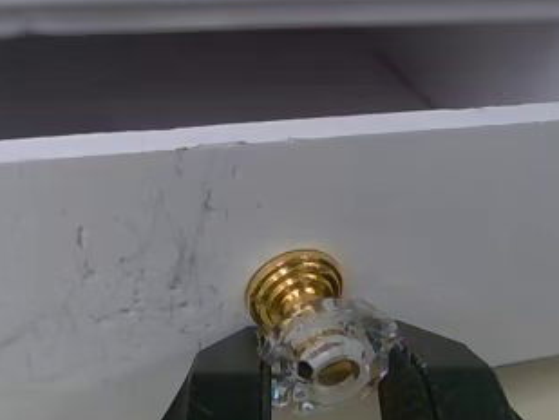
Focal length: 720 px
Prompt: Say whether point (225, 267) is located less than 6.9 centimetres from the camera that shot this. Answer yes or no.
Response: no

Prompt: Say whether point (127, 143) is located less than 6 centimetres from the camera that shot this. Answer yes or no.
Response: no

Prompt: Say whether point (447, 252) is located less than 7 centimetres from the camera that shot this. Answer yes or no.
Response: no

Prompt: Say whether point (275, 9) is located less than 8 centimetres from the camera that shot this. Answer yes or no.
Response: no

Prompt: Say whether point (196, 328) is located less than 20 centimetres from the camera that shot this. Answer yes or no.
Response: yes

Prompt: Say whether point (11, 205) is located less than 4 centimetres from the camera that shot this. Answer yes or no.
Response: no

